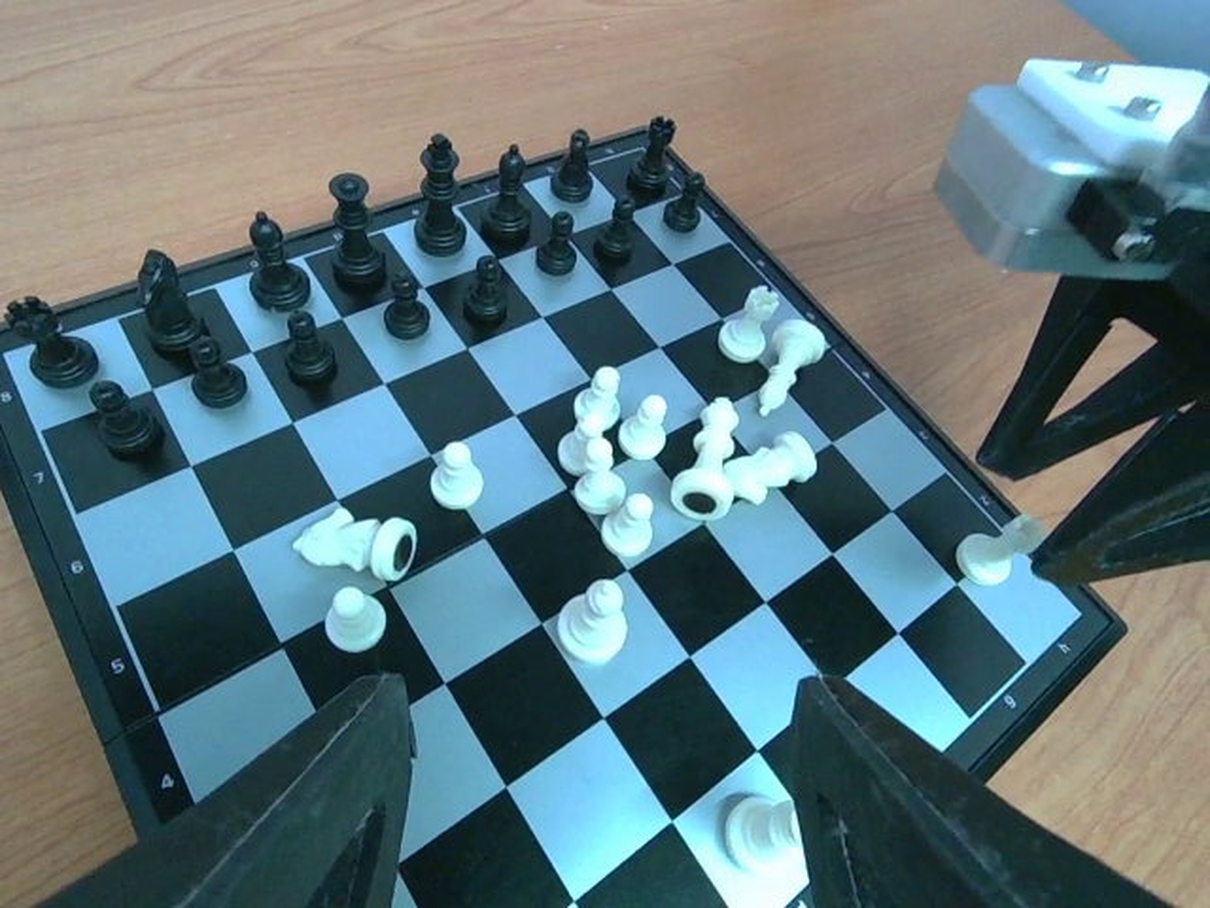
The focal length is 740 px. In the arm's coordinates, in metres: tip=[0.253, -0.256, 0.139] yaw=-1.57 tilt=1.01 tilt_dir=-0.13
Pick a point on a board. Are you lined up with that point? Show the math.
Board: pixel (577, 784)
Going straight down, the gripper lands at: (517, 818)
Gap right in the image ≈ 0.016 m
Gap up in the image ≈ 0.009 m
Image right, in the arm's axes = (cos(yaw), sin(yaw)) = (cos(-1.57), sin(-1.57)) = (0.001, -1.000)
Image up, in the arm's axes = (-sin(yaw), cos(yaw)) = (1.000, 0.001)
Move = gap right × image right + gap up × image up = 0.016 × (0.001, -1.000) + 0.009 × (1.000, 0.001) = (0.009, -0.016) m
Goal = tip + move = (0.253, -0.256) + (0.009, -0.016) = (0.262, -0.272) m
Distance to move = √(0.009² + (-0.016)²) = 0.018 m
Lined up (within 0.02 m)? 0.018 < 0.02, so yes
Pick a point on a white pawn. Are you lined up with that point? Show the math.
White pawn: pixel (639, 436)
Going straight down, the gripper lands at: (517, 818)
Gap right in the image ≈ 0.032 m
Gap up in the image ≈ 0.114 m
Image right, in the arm's axes = (cos(yaw), sin(yaw)) = (cos(-1.57), sin(-1.57)) = (0.001, -1.000)
Image up, in the arm's axes = (-sin(yaw), cos(yaw)) = (1.000, 0.001)
Move = gap right × image right + gap up × image up = 0.032 × (0.001, -1.000) + 0.114 × (1.000, 0.001) = (0.114, -0.032) m
Goal = tip + move = (0.253, -0.256) + (0.114, -0.032) = (0.367, -0.288) m
Distance to move = √(0.114² + (-0.032)²) = 0.118 m
Lined up (within 0.02 m)? 0.118 ≥ 0.02, so no
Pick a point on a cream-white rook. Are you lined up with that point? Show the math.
Cream-white rook: pixel (800, 345)
Going straight down, the gripper lands at: (517, 818)
Gap right in the image ≈ 0.091 m
Gap up in the image ≈ 0.156 m
Image right, in the arm's axes = (cos(yaw), sin(yaw)) = (cos(-1.57), sin(-1.57)) = (0.001, -1.000)
Image up, in the arm's axes = (-sin(yaw), cos(yaw)) = (1.000, 0.001)
Move = gap right × image right + gap up × image up = 0.091 × (0.001, -1.000) + 0.156 × (1.000, 0.001) = (0.156, -0.091) m
Goal = tip + move = (0.253, -0.256) + (0.156, -0.091) = (0.409, -0.347) m
Distance to move = √(0.156² + (-0.091)²) = 0.181 m
Lined up (within 0.02 m)? 0.181 ≥ 0.02, so no
